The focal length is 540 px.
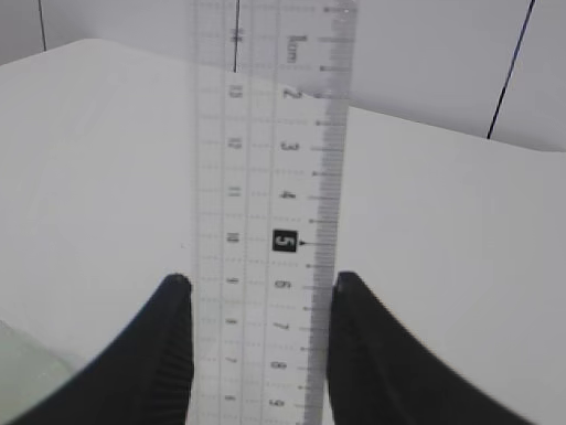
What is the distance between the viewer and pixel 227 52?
0.330 ft

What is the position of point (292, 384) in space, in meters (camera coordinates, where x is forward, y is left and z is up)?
(0.123, -0.002, -0.038)

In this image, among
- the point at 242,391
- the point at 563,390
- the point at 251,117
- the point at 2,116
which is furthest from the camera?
the point at 2,116

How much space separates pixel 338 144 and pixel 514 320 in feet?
1.32

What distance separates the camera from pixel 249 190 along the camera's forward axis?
0.11m

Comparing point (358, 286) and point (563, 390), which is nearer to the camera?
point (358, 286)

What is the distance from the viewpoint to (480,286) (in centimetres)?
48.5

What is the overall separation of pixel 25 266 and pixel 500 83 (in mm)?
622

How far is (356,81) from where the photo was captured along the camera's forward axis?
0.82 metres

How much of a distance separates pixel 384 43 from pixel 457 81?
0.11 metres

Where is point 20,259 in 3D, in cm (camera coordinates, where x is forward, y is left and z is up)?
(45.9, 22.3, -4.0)

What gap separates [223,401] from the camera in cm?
12.7

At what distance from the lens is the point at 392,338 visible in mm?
91

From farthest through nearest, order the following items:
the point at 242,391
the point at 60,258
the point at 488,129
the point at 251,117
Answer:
1. the point at 488,129
2. the point at 60,258
3. the point at 242,391
4. the point at 251,117

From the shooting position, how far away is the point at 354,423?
3.88 inches

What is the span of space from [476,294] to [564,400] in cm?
10.8

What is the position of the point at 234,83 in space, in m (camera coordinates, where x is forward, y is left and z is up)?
(0.103, 0.009, 0.025)

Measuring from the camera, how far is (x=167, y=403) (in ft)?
0.30

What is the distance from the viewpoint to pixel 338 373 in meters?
0.11

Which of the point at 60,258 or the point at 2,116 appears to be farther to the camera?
the point at 2,116

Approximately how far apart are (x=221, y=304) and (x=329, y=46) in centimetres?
5.8

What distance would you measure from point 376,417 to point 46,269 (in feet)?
1.40

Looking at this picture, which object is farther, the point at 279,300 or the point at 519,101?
the point at 519,101
